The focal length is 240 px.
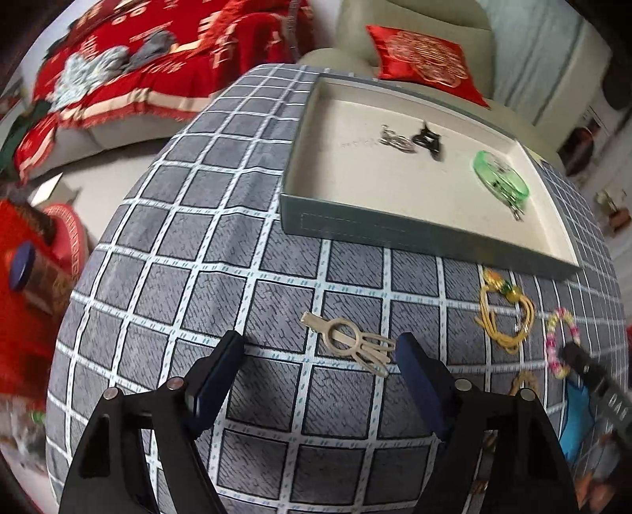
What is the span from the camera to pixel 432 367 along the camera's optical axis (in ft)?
0.26

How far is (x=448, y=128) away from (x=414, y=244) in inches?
8.76

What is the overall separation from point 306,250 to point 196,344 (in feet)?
0.28

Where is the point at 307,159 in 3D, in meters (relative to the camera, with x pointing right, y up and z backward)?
(-0.009, 0.088, -0.178)

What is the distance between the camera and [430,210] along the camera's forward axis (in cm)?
16.9

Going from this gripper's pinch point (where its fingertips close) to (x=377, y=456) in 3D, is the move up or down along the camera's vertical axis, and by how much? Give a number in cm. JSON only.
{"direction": "down", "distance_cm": 6.3}

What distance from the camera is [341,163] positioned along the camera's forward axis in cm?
18.1

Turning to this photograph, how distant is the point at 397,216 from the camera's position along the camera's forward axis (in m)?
0.12

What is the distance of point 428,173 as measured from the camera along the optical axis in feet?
0.62

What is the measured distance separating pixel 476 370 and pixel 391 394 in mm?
62

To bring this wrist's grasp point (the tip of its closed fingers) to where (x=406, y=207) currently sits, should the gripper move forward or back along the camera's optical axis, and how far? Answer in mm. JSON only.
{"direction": "forward", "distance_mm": 37}

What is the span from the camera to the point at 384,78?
0.58 meters

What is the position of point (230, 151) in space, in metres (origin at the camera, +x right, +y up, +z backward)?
(-0.076, 0.102, -0.183)

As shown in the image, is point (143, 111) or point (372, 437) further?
point (143, 111)

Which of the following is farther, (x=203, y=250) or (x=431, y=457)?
(x=203, y=250)

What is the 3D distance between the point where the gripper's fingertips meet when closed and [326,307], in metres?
0.02

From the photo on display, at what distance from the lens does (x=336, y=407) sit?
0.11 metres

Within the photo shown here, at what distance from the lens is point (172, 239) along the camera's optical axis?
5.67 inches

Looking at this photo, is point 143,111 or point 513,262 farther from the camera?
point 143,111

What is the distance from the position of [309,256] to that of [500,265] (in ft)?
0.48

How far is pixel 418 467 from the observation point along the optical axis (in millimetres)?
95

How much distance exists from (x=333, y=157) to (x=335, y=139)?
2.8 cm

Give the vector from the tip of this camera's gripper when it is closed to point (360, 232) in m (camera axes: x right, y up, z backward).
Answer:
(0.025, 0.057, -0.009)

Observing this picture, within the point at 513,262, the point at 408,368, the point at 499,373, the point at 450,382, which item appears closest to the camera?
the point at 450,382

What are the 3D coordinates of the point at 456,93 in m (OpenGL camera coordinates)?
(0.457, 0.588, -0.551)

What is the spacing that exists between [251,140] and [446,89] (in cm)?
76.3

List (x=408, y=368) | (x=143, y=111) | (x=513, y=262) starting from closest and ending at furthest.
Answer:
(x=408, y=368) → (x=513, y=262) → (x=143, y=111)
